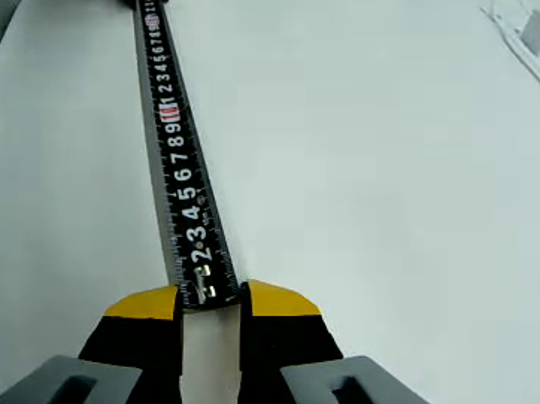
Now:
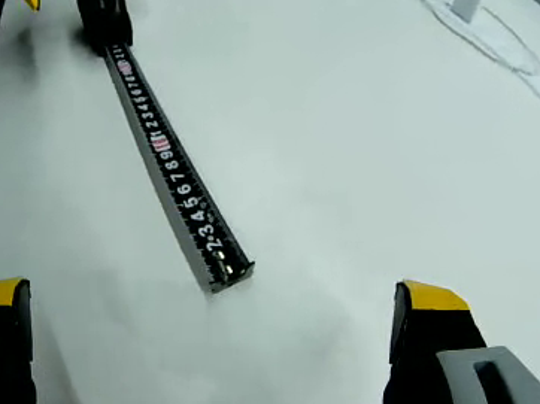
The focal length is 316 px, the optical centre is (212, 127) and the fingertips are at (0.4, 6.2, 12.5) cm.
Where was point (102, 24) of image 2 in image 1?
out of view
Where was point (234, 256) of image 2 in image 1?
[222, 276]
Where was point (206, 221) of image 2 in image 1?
[199, 221]
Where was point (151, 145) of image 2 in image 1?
[157, 114]
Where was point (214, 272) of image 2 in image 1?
[190, 288]
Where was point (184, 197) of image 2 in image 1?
[180, 185]
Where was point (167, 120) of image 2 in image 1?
[184, 86]
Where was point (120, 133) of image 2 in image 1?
[128, 94]
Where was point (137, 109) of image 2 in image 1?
[153, 69]
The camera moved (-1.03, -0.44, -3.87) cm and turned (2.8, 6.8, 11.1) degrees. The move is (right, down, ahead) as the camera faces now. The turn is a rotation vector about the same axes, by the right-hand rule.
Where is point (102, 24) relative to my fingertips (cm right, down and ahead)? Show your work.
In image 1: out of view, so can't triangulate
Depth ≈ 28.2 cm
Right of the camera ≈ -10.7 cm
Down from the camera ≈ -10.0 cm
Offset = (right, down, depth) - fingertips = (-10.7, -10.0, 28.2) - (0.4, 6.2, 12.5) = (-11.1, -16.2, 15.7) cm
Between the fingers? no
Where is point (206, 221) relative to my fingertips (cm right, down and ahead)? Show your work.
In image 1: (199, 221)
Lens distortion: small
With the camera's turn undone = (199, 221) rotated by (-2.8, -6.8, -11.1) degrees = (181, 243)
Disparity in x = 181 - 206 = -25 px
Pixels from centre = 181 - 212 = -31 px
Depth = (focal length * move right - pixels from centre * move ahead) / disparity = (316 * (-1.03) - (-31) * (-3.87)) / (-25) = (-325.48 - 119.97) / (-25) = -445.45 / (-25) = 17.8 cm
Right of the camera ≈ -0.3 cm
Down from the camera ≈ 5.5 cm
Offset = (right, down, depth) - fingertips = (-0.3, 5.5, 17.8) - (0.4, 6.2, 12.5) = (-0.7, -0.7, 5.3) cm
Between the fingers? no
